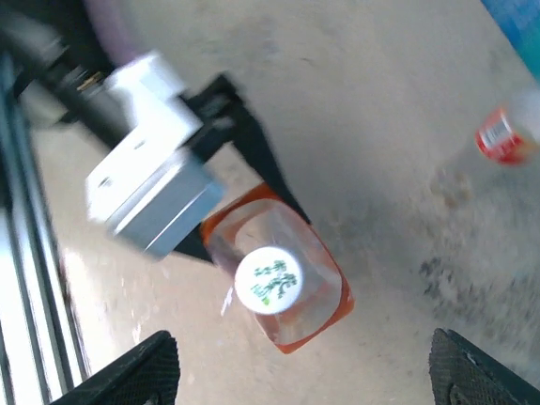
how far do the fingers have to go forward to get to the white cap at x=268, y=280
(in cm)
5.8 cm

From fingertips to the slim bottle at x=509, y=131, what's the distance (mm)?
325 mm

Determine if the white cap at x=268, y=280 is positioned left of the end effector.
Yes

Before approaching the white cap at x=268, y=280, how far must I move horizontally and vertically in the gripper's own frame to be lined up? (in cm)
1.5 cm to the left, 2.1 cm down

